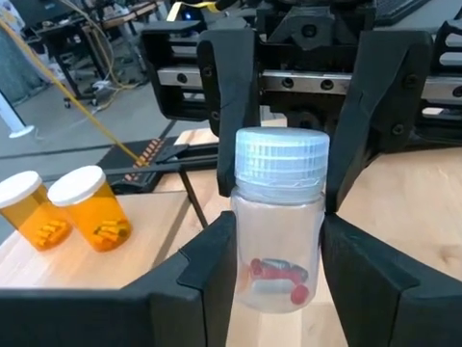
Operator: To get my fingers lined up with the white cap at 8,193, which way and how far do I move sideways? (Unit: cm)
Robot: 22.0 centimetres to the left.
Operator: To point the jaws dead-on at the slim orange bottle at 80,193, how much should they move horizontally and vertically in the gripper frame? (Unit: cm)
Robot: 14.2 centimetres to the left, 3.9 centimetres down.
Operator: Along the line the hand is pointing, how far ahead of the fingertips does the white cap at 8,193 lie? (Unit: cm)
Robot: ~14.9 centimetres.
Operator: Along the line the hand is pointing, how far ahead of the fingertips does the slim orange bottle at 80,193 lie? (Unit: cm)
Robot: ~12.5 centimetres.
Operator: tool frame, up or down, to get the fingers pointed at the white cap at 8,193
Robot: Down.
